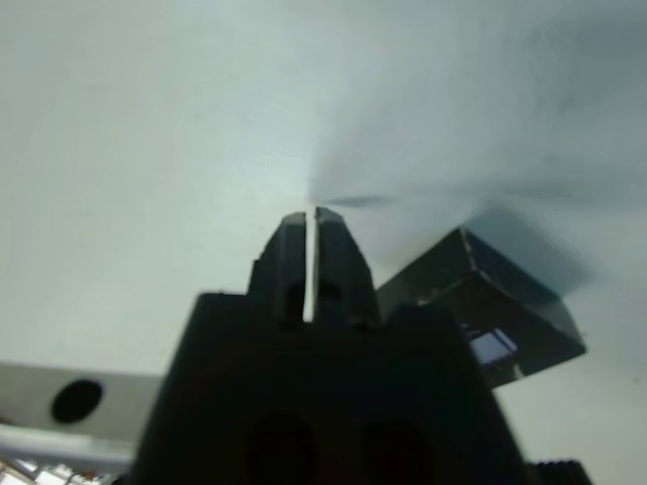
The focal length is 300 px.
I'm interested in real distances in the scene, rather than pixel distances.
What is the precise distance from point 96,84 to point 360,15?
0.366 ft

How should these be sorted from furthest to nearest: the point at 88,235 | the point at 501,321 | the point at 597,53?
the point at 88,235
the point at 501,321
the point at 597,53

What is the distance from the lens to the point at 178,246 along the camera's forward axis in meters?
0.17

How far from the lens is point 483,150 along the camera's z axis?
100 millimetres

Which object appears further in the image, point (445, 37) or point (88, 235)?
point (88, 235)

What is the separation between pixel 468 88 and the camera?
0.301 ft

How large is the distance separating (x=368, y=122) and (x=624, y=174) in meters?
0.08

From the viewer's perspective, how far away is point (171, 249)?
172mm

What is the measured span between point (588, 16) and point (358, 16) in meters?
0.06

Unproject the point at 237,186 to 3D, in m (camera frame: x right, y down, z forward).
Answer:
(-0.032, -0.026, 0.135)

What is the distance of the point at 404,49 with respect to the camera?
3.57 inches

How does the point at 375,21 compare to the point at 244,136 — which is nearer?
the point at 375,21

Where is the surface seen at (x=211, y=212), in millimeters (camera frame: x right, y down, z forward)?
(-48, -16, 148)

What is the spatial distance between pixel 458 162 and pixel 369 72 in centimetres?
4.3

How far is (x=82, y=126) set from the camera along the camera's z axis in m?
0.14

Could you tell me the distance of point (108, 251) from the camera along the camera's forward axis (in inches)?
7.49

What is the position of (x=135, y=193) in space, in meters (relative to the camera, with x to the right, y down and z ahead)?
(-0.090, -0.027, 0.154)

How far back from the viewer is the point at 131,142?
0.450 feet

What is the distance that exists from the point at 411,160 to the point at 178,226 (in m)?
0.12

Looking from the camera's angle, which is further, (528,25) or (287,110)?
(287,110)

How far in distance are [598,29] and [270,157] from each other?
10.7 centimetres

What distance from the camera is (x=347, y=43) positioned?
9.4 cm

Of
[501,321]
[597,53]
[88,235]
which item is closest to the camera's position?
[597,53]
